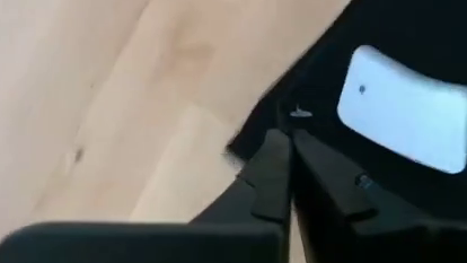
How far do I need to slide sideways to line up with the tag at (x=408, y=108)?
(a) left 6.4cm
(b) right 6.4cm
b
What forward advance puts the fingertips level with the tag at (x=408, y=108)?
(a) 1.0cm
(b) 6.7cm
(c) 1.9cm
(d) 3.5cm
b
